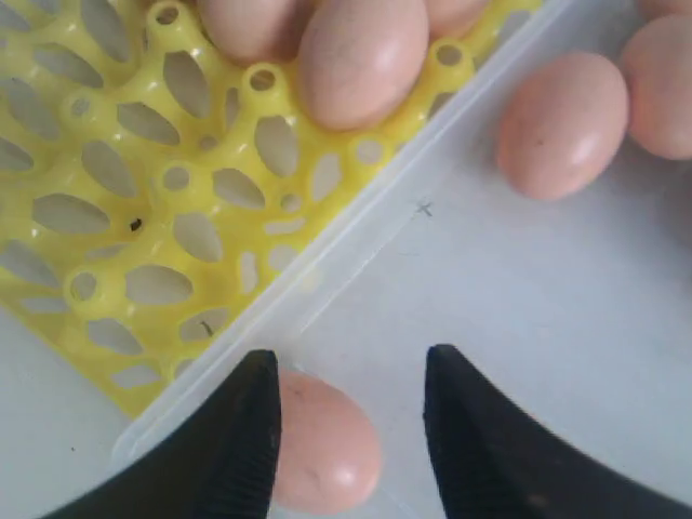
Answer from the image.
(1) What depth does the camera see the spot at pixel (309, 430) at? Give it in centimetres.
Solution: About 18.1 centimetres.
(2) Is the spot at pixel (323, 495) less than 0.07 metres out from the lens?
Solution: Nope.
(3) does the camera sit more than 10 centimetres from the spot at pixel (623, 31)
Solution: Yep.
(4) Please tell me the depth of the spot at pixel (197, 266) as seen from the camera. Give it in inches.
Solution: About 8.5 inches.
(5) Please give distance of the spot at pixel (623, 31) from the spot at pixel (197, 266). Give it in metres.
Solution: About 0.214 metres.
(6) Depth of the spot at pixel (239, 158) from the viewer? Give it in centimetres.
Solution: About 20.6 centimetres.
